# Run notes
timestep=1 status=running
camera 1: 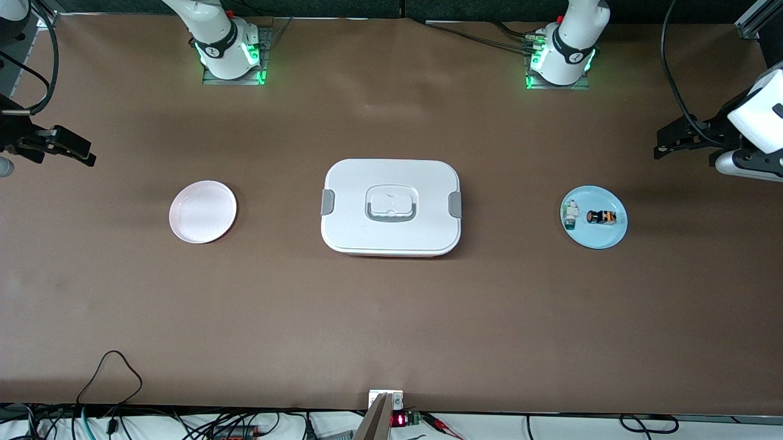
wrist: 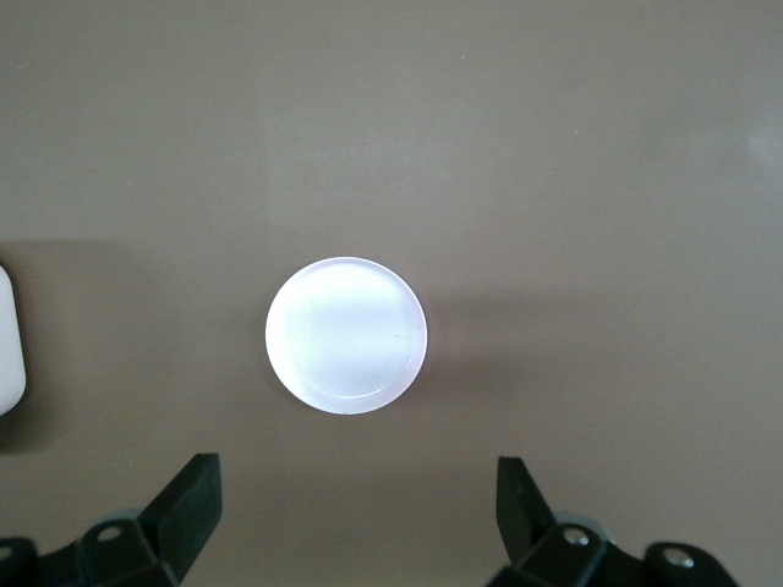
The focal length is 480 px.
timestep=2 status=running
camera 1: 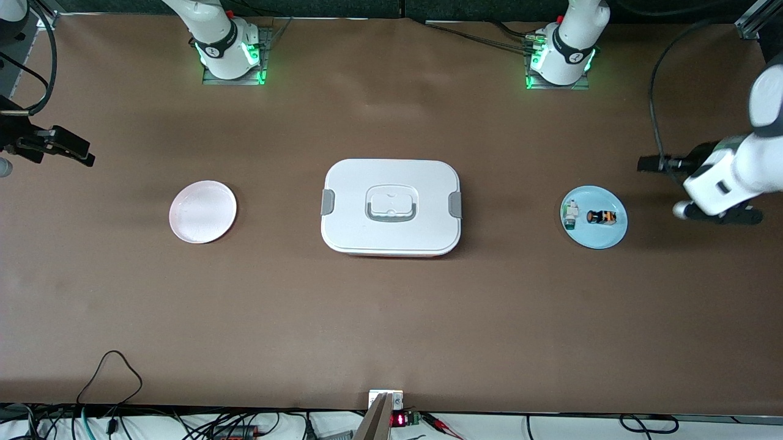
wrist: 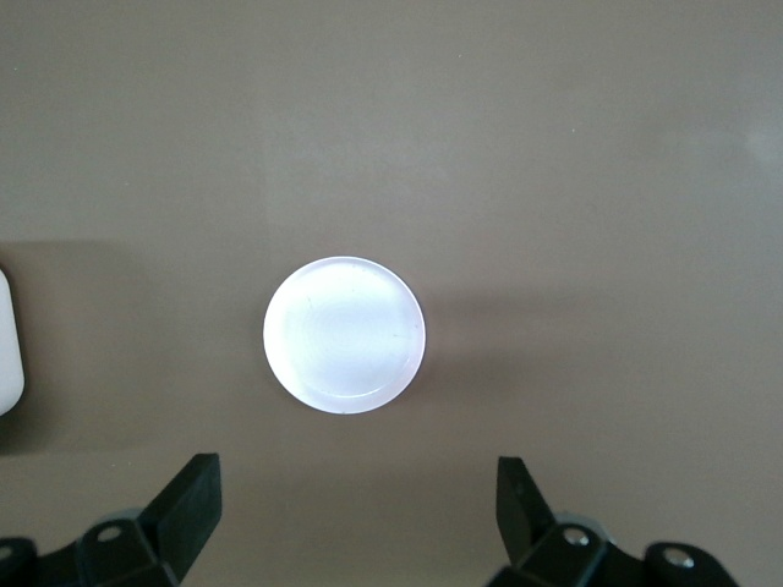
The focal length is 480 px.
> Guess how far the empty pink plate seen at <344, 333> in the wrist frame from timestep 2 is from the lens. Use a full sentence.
The camera sees the empty pink plate seen at <344, 333> in the wrist frame from timestep 2 at a depth of 556 mm.
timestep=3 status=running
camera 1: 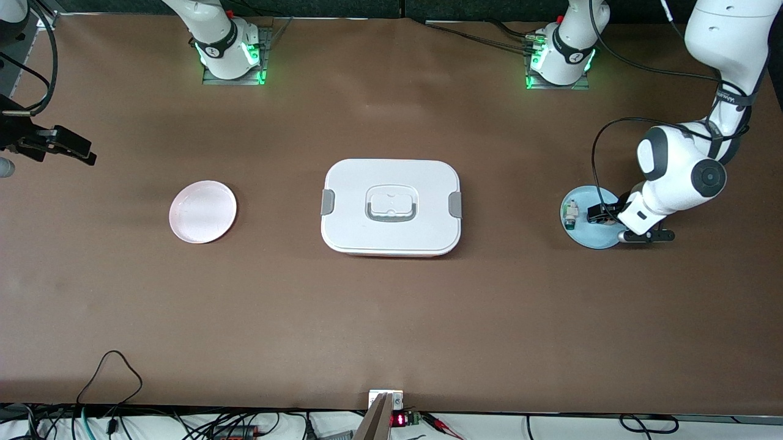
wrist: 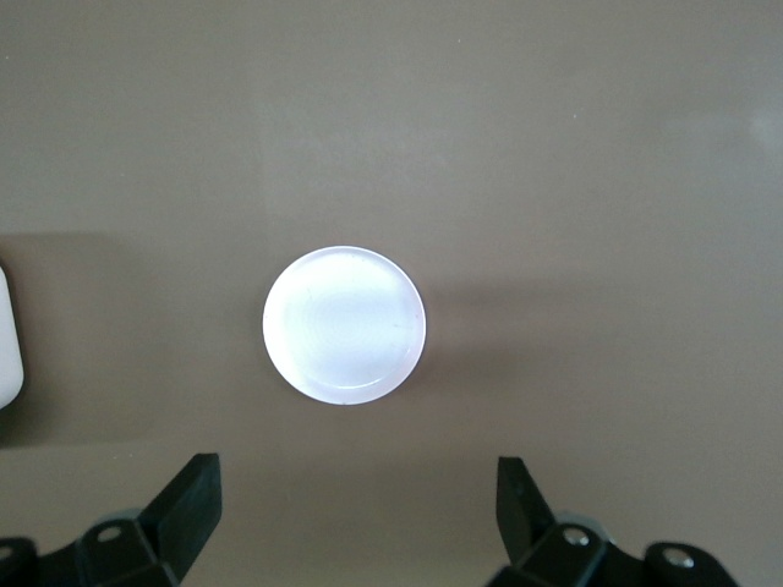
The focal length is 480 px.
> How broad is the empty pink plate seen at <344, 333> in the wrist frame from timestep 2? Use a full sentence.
From the image, the width of the empty pink plate seen at <344, 333> in the wrist frame from timestep 2 is estimated at 186 mm.
